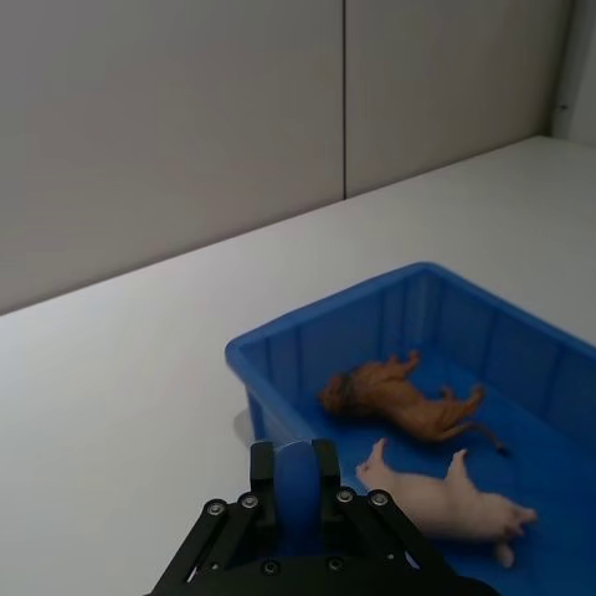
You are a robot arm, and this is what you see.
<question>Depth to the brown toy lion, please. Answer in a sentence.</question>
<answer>It's about 12.1 inches away.</answer>
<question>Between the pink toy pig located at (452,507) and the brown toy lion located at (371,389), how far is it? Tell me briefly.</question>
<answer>Best guess: 3.3 inches.</answer>
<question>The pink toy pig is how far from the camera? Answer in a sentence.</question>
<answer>That's 9.6 inches.</answer>
